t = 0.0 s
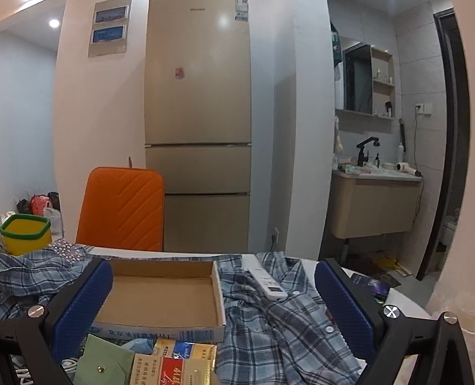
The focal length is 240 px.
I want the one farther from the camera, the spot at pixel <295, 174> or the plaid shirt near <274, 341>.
the spot at pixel <295, 174>

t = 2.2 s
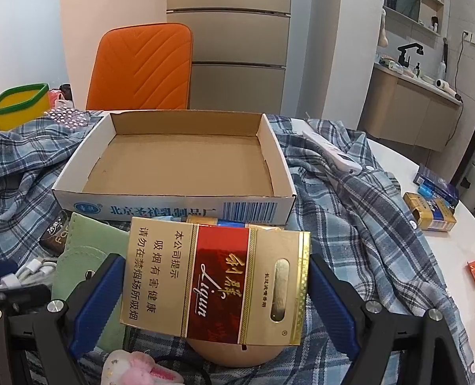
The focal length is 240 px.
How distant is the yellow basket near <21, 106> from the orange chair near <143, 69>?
about 0.36 m

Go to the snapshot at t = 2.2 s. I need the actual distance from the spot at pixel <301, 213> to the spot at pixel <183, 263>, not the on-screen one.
about 0.17 m

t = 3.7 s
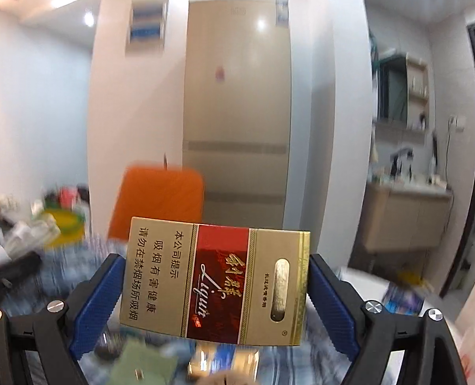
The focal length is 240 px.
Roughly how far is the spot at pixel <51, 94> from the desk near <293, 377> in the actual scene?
about 3.47 m

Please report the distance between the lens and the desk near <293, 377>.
about 0.24 m

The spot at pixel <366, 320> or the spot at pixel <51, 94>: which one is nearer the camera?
the spot at pixel <366, 320>

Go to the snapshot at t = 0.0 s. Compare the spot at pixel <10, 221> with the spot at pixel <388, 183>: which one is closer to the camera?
the spot at pixel <10, 221>

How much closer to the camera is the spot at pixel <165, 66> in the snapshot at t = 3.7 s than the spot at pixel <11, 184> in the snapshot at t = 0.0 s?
0.51 m

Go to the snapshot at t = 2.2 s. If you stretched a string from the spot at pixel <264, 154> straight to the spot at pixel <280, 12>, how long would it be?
about 0.84 m

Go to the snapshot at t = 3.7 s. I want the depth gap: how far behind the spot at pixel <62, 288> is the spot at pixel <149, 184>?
about 0.48 m

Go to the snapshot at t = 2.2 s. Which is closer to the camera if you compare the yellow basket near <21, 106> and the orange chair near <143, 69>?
the yellow basket

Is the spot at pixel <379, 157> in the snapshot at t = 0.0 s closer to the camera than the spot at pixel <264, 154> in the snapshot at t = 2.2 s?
no

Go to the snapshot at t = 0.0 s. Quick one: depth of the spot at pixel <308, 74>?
about 1.17 m

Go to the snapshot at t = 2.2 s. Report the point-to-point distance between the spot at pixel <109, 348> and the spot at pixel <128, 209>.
about 0.13 m

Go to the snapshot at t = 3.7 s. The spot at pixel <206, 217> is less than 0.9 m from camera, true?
no

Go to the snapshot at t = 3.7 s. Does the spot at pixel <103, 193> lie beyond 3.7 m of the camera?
no

